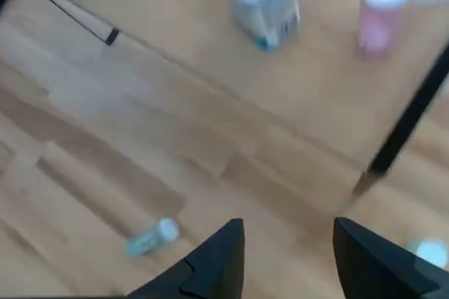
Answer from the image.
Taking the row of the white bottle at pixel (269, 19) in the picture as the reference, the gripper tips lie below it.
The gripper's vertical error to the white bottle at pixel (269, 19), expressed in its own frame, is 3 in up.
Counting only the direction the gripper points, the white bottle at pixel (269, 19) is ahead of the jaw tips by 5 in.
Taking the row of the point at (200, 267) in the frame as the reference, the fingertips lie above it.
